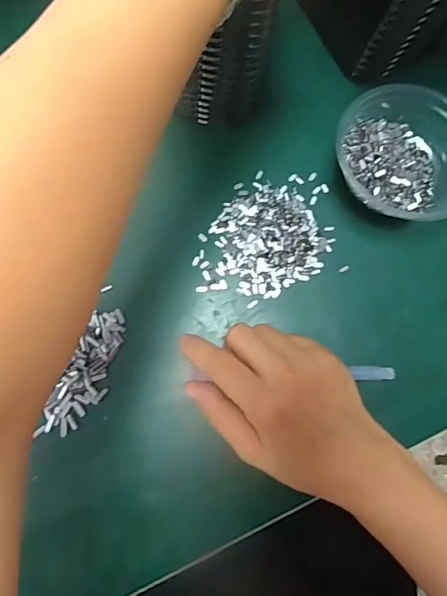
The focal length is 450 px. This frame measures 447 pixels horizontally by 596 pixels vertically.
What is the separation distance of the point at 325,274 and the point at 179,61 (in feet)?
0.806

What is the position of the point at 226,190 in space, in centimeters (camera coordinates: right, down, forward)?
(0.3, -9.2, 36.6)

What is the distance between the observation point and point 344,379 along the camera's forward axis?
1.038ft

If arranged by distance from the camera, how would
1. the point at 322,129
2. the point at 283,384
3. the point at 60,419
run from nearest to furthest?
the point at 283,384, the point at 60,419, the point at 322,129

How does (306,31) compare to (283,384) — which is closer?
(283,384)

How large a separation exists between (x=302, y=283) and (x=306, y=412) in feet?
0.337

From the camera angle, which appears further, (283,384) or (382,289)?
(382,289)

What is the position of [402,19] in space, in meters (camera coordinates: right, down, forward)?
(0.138, -0.212, 0.306)

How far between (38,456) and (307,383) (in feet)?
0.618

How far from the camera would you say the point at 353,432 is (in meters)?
0.308

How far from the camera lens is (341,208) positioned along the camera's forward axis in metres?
0.365

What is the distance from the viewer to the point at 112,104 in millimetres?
133

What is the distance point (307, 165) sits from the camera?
0.371 metres

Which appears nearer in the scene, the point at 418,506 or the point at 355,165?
the point at 418,506

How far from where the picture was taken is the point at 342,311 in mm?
361

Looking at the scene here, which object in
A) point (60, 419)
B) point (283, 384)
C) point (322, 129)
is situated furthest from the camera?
point (322, 129)

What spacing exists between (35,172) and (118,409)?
247mm

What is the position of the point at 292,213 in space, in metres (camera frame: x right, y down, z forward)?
(0.057, -0.071, 0.360)

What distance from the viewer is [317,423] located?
11.62 inches

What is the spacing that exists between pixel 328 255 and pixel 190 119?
0.555 ft

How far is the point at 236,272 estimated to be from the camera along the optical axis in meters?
0.355

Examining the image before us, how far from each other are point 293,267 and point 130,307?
0.130 metres

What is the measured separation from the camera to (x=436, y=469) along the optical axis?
43.31 inches
